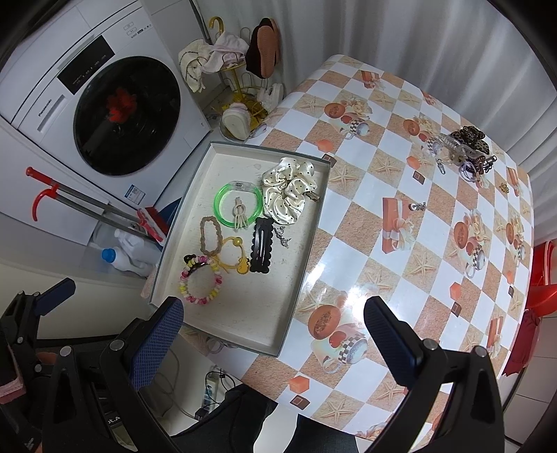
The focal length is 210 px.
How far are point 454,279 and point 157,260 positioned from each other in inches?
42.85

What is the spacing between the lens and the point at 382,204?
31.7 cm

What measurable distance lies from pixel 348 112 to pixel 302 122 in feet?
0.345

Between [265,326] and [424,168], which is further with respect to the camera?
[424,168]

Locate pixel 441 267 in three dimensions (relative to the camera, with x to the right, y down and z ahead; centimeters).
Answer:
(28.4, 5.0, 27.6)

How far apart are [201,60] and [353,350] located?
3.238 ft

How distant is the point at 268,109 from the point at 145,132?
587 millimetres

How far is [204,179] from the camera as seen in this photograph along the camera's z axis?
1.178 feet

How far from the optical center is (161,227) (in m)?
0.845

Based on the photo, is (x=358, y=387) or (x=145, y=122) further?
(x=145, y=122)

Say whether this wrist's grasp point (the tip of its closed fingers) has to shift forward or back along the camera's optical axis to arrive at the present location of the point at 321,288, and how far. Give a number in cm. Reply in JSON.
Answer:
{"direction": "forward", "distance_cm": 16.8}

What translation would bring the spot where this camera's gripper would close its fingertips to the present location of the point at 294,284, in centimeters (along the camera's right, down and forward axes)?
(3.0, 3.0, 17.1)

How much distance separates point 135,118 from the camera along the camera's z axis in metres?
0.614

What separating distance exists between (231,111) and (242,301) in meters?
0.818

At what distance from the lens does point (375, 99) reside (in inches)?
14.82

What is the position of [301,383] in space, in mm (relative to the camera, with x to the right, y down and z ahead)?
(42, 215, 264)

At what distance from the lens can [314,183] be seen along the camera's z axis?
0.959ft

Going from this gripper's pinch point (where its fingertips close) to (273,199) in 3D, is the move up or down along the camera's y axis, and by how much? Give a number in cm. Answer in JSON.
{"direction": "up", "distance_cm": 9.4}

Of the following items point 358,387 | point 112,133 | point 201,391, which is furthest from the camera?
point 201,391

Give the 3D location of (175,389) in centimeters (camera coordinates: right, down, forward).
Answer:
(-47.6, 74.2, 77.8)

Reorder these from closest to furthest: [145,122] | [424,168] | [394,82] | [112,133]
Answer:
1. [424,168]
2. [394,82]
3. [112,133]
4. [145,122]

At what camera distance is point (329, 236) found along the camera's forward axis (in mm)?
315

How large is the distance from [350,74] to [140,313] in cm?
121.6

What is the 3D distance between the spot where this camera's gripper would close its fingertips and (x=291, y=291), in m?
0.176

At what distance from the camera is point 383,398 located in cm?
23.6

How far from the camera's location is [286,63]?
2.333 ft

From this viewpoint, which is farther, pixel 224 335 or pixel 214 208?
pixel 214 208
